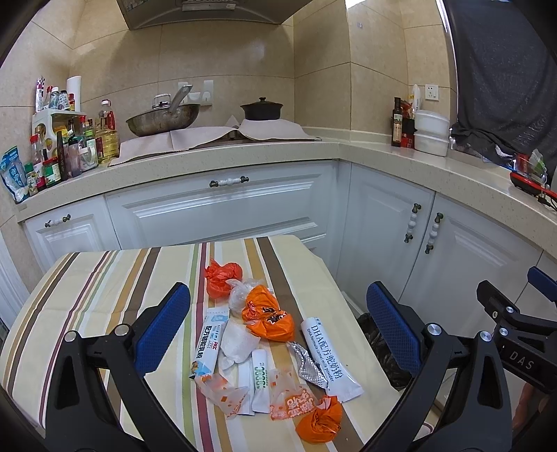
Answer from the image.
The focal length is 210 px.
Q: How far into the scene is point (x=271, y=91), counting from the camera in inches? Use a full sentence.
A: The range from the camera to point (x=271, y=91) is 42.1 in.
Q: ok so point (x=376, y=191) and point (x=98, y=207), which one is further away from the camera in this shot
Use a full sentence.
A: Between point (x=376, y=191) and point (x=98, y=207), the more distant from the lens is point (x=376, y=191).
Q: Work out how far point (x=339, y=114) is from point (x=318, y=121). In inches, please. Use a full sentence.
A: The straight-line distance between point (x=339, y=114) and point (x=318, y=121) is 6.7 in.
Q: Estimate depth: point (x=414, y=287). In inches, please. Use a full sentence.
A: Point (x=414, y=287) sits 21.6 in from the camera.
Q: How much distance separates the camera from point (x=318, y=121) in inches? Use a full sentence.
A: The camera's distance to point (x=318, y=121) comes out to 39.0 in.
Q: Length of the straight line joining point (x=414, y=287) and point (x=271, y=91) in inches? Use a full sentence.
A: Measured point to point, point (x=414, y=287) and point (x=271, y=91) are 46.9 in apart.
Q: How far apart, point to point, are point (x=98, y=207) and point (x=376, y=191) in inches? Use a full sentence.
A: The real-world distance between point (x=98, y=207) and point (x=376, y=191) is approximately 34.1 in.
Q: Which one is more in the foreground, point (x=264, y=344) or point (x=339, y=114)? Use a full sentence.
A: Measured from the camera, the closer of point (x=264, y=344) and point (x=339, y=114) is point (x=264, y=344).
